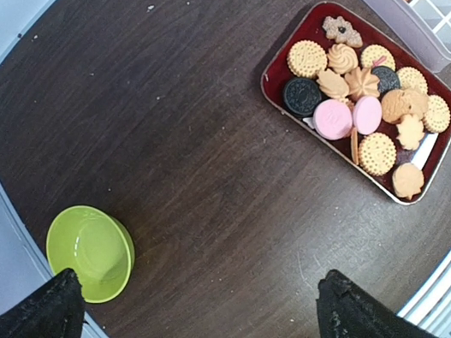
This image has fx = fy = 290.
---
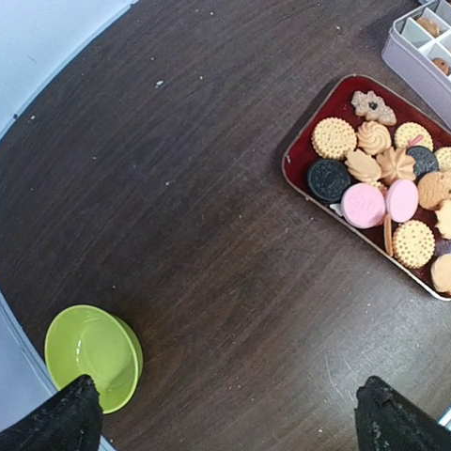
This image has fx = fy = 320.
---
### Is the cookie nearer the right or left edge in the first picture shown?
Right

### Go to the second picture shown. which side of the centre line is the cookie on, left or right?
Right

